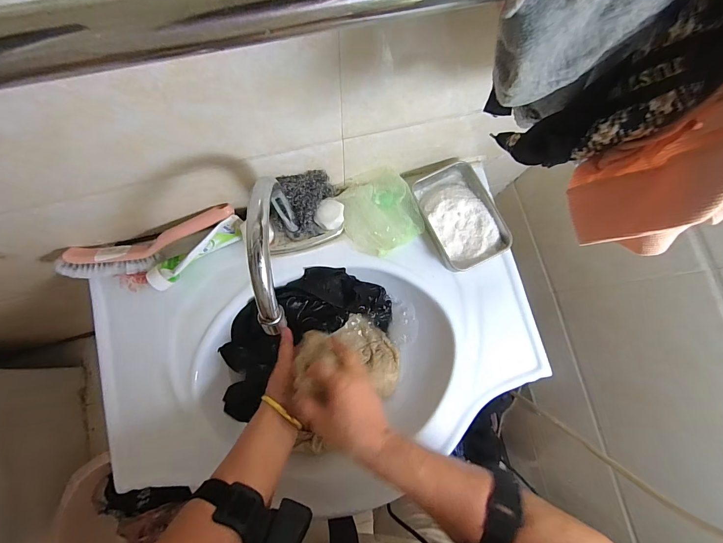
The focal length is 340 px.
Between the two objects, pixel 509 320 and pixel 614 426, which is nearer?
pixel 509 320

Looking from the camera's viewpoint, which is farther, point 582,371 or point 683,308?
point 582,371

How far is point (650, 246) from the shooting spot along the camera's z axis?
170mm

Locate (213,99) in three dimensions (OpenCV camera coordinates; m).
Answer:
(-0.118, -0.138, 0.276)

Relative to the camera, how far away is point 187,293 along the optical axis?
501mm

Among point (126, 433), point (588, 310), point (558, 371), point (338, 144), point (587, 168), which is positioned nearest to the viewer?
point (587, 168)

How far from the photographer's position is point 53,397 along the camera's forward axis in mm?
983

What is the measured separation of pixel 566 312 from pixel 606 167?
594 millimetres

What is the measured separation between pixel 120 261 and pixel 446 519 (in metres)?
0.488

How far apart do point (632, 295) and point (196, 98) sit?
0.606 m

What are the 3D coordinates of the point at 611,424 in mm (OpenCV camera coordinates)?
(458, 280, 621)

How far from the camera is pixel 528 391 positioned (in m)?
0.888

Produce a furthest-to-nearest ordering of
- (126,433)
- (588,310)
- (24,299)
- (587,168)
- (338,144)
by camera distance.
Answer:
(24,299) → (588,310) → (126,433) → (338,144) → (587,168)

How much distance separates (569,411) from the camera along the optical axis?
28.70 inches

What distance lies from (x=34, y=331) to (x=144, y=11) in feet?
3.876

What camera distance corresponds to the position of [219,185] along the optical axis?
0.416 metres

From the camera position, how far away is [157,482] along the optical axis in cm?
44.2

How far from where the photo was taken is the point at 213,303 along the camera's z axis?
0.504 metres

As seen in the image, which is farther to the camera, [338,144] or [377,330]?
[377,330]

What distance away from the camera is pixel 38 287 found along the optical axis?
0.906 m

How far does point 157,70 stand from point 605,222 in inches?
11.25

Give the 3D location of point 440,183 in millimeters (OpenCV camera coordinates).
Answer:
(122, -136, 525)

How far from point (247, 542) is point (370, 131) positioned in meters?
0.420
